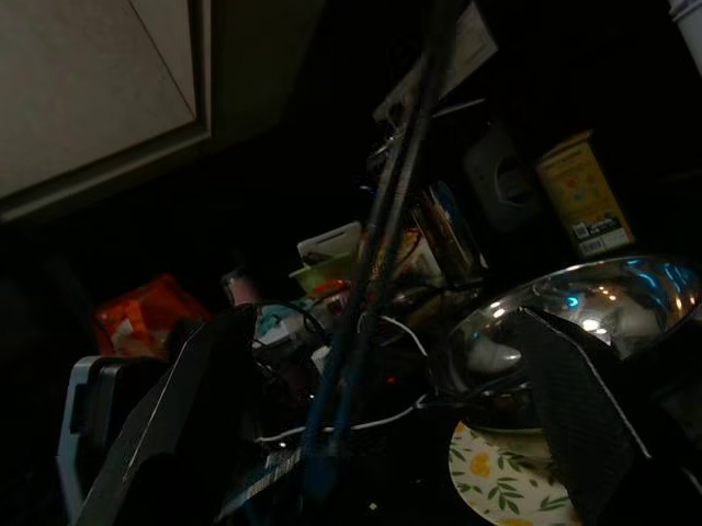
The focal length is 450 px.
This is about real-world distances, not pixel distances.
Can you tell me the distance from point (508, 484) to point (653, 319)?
123 millimetres

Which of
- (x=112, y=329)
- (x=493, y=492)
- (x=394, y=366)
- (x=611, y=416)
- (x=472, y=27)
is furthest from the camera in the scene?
(x=112, y=329)

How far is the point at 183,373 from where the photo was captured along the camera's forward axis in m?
0.08

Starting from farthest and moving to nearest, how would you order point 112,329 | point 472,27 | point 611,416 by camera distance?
point 112,329, point 472,27, point 611,416

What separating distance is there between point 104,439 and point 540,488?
21.8cm

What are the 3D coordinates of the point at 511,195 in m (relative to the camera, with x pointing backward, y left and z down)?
(-0.556, -0.198, -0.074)

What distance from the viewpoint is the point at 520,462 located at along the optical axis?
0.26 meters

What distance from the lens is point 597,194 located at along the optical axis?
544 millimetres

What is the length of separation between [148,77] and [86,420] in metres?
1.03

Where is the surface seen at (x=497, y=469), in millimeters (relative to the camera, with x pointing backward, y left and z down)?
(-262, -85, 128)

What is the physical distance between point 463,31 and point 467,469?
0.64 m

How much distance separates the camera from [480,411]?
247 mm

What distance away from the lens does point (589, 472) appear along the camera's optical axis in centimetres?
7.3

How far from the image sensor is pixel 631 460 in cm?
6.3

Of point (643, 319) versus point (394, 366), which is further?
point (394, 366)

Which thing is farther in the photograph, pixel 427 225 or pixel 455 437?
pixel 427 225

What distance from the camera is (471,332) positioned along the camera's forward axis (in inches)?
12.82

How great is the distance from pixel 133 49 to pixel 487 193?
2.728ft

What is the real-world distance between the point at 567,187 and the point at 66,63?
3.148 feet

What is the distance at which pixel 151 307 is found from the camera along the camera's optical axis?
1.07m

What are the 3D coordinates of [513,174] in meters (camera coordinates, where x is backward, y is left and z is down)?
(-0.561, -0.203, -0.101)

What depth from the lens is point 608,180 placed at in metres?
0.54

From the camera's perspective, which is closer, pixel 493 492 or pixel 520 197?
pixel 493 492
